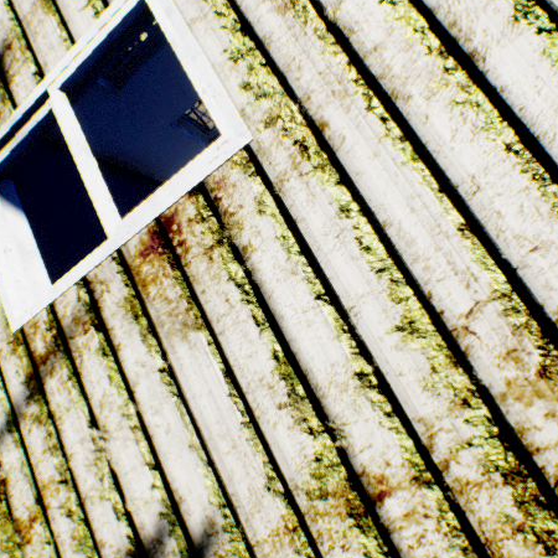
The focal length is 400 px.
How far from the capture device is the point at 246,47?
1.55 meters

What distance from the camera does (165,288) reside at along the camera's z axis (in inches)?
66.1

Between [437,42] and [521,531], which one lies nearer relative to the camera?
[521,531]

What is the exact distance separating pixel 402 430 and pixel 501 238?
0.67 metres

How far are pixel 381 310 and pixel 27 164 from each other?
437 centimetres

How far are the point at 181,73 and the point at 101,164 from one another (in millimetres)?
1667

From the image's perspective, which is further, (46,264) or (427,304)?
(46,264)

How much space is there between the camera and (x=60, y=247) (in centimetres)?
394

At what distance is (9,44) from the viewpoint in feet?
6.97

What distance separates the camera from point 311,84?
1439 mm

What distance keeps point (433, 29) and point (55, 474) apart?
2.43 metres

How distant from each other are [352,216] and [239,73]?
0.75 m

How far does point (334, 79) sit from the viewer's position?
1406 millimetres

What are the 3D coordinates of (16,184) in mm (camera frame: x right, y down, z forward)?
(-2633, -956, 3896)

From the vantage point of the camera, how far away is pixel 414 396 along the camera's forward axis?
1.29 meters

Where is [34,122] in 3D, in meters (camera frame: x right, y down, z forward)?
(-1.32, -0.85, 2.09)

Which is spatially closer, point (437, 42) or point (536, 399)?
point (536, 399)

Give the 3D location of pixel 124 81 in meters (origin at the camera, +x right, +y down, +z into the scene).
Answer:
(-1.82, -2.33, 4.55)

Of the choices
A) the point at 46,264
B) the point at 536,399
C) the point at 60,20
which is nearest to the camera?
the point at 536,399

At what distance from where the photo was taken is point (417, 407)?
1286 mm

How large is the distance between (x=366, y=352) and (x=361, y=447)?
313mm

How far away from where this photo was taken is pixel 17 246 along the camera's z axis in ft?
7.49

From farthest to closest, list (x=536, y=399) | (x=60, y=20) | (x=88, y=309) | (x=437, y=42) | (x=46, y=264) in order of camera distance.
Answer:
1. (x=46, y=264)
2. (x=60, y=20)
3. (x=88, y=309)
4. (x=437, y=42)
5. (x=536, y=399)
